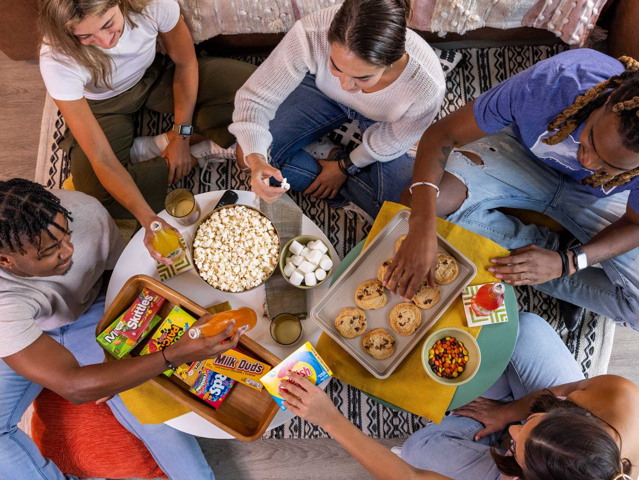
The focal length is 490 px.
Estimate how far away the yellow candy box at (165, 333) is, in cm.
154.1
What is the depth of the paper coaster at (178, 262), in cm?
164.9
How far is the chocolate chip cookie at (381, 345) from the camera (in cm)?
156.1
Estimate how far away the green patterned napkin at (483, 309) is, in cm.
154.9
